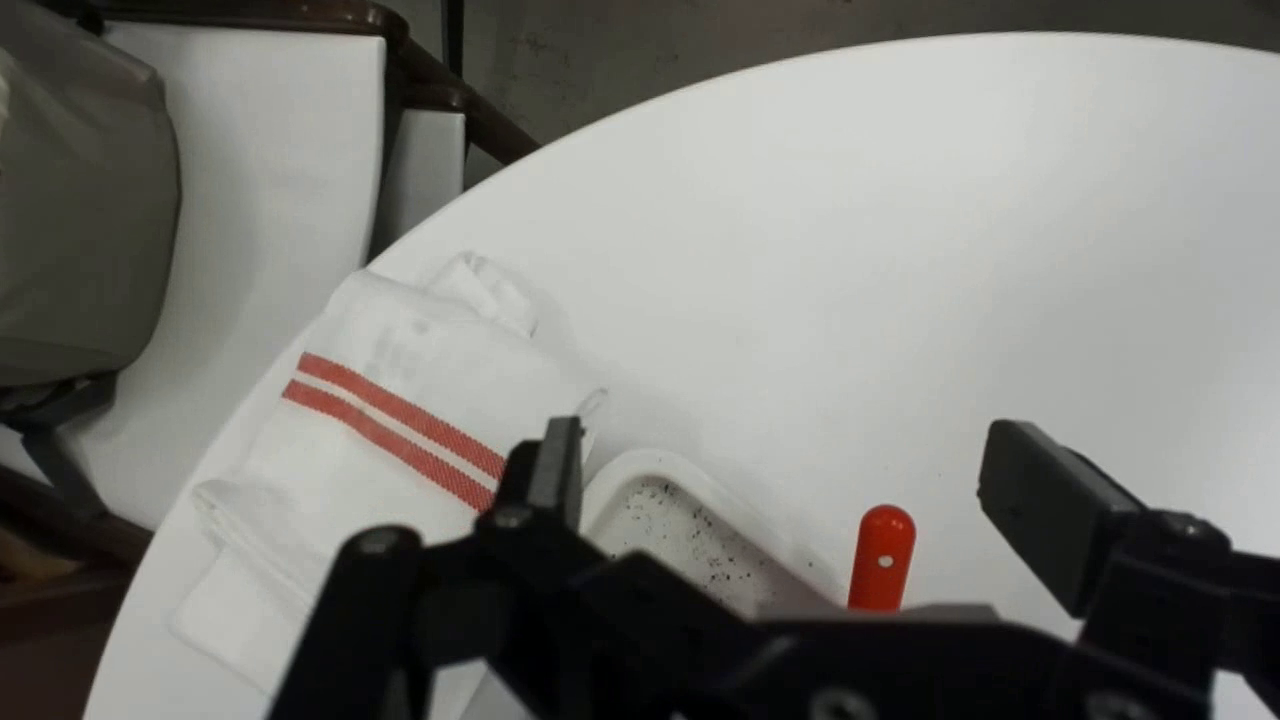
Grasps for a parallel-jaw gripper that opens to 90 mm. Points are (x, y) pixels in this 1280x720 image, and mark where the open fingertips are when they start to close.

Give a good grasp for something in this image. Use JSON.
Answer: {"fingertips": [[816, 537], [930, 559]]}

